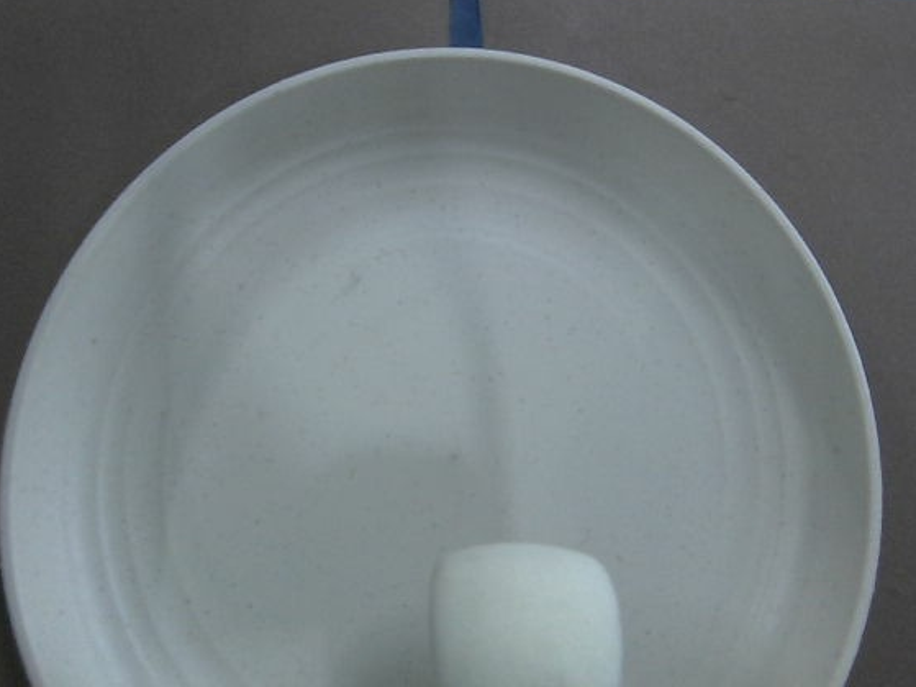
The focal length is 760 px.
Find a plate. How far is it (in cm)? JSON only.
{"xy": [435, 302], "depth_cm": 20.7}
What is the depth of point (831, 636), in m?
0.184
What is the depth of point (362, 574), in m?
0.191
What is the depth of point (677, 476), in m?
0.203
